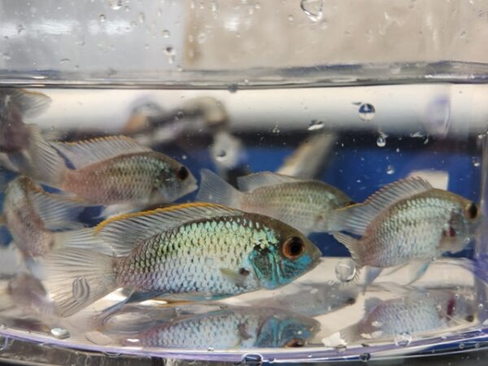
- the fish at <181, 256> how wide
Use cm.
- 1.8 cm
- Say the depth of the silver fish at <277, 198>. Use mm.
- 180 mm
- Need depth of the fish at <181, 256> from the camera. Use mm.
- 151 mm
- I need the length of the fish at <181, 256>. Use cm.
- 5.4 cm
